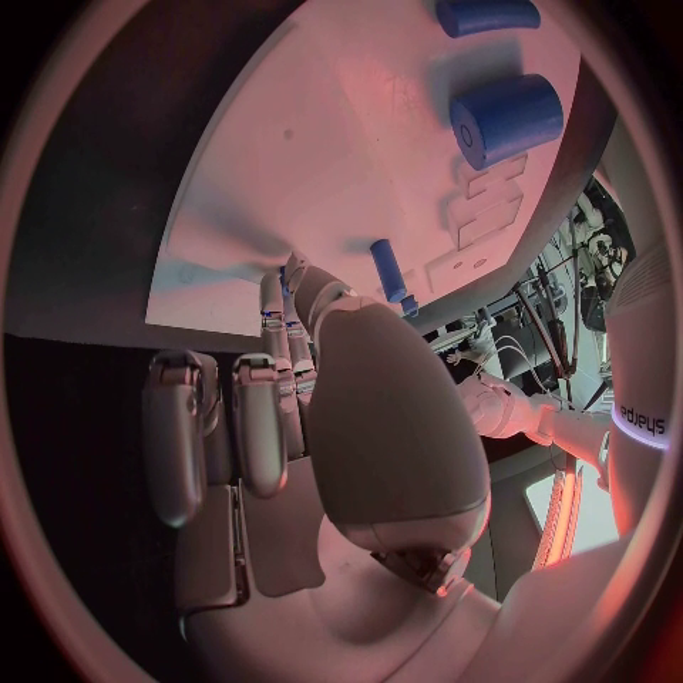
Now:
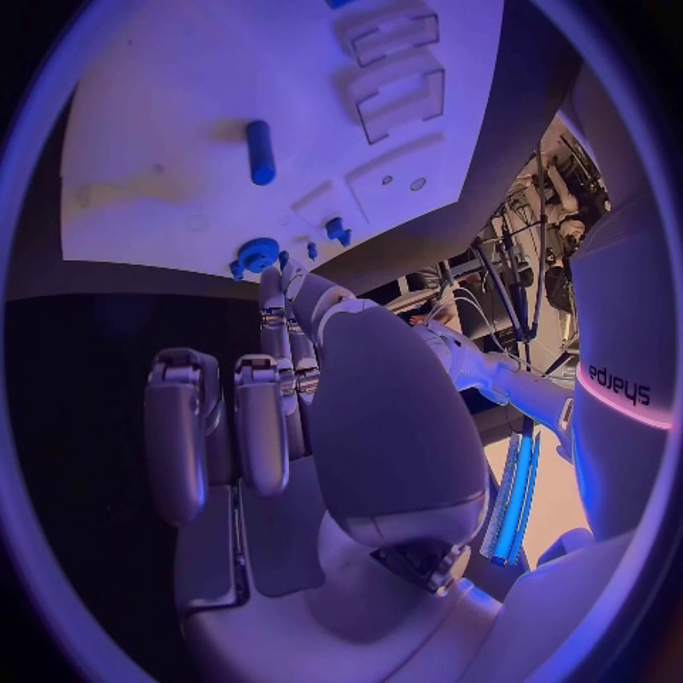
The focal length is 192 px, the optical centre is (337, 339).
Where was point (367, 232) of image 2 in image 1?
[429, 299]
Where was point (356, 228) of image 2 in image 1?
[422, 298]
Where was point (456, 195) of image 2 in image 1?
[505, 260]
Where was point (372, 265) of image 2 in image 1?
[424, 321]
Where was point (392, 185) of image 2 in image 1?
[460, 267]
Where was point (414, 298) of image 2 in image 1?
[452, 338]
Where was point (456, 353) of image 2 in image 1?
[506, 403]
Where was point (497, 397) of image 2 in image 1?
[542, 439]
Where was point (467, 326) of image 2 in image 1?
[507, 365]
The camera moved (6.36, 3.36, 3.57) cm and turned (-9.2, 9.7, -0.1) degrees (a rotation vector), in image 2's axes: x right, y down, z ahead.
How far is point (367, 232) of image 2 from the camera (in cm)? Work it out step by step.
In image 1: (429, 299)
Lens distortion: too large to triangulate
Estimated depth ≈ 30.6 cm
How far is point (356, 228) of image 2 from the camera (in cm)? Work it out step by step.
In image 1: (422, 298)
Lens distortion: too large to triangulate
Estimated depth ≈ 28.2 cm
